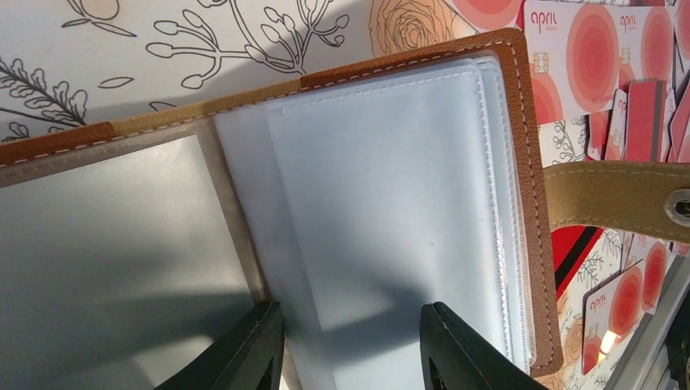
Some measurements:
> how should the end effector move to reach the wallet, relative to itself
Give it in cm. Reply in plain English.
Estimate: 0.0 centimetres to the right, 3.5 centimetres up and 0.5 centimetres forward.
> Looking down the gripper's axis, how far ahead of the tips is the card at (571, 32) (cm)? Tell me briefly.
Close to 11.7 centimetres.
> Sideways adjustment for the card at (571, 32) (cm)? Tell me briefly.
Probably 10.6 centimetres to the right.
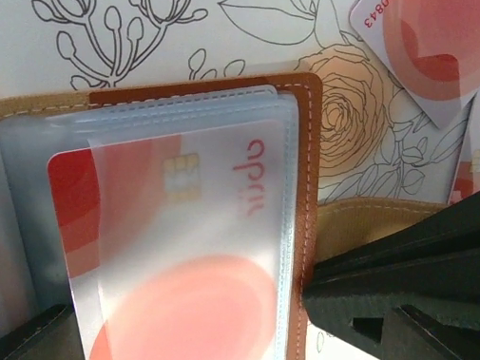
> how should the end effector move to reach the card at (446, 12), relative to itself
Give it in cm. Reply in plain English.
Estimate: 5.9 centimetres to the right, 6.5 centimetres up and 5.4 centimetres forward.
